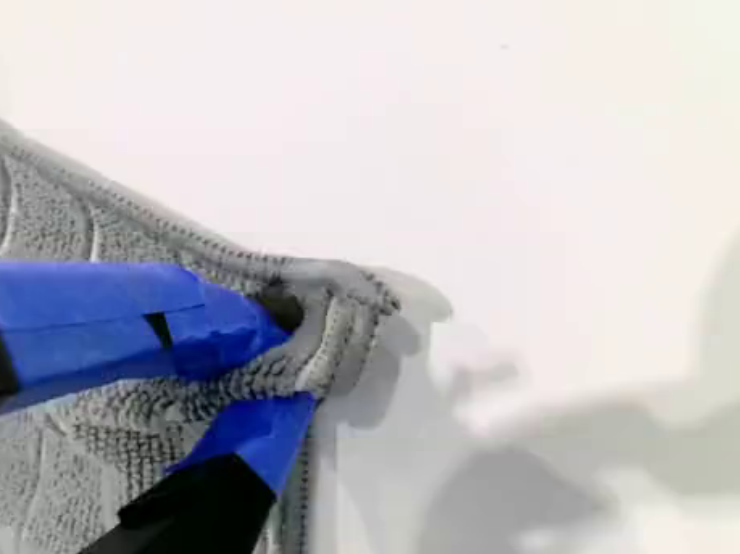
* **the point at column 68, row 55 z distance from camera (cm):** 16.4
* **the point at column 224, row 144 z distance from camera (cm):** 15.1
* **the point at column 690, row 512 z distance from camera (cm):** 12.7
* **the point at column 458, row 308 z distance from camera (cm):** 13.7
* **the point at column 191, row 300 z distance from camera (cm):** 10.4
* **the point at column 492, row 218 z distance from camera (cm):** 12.9
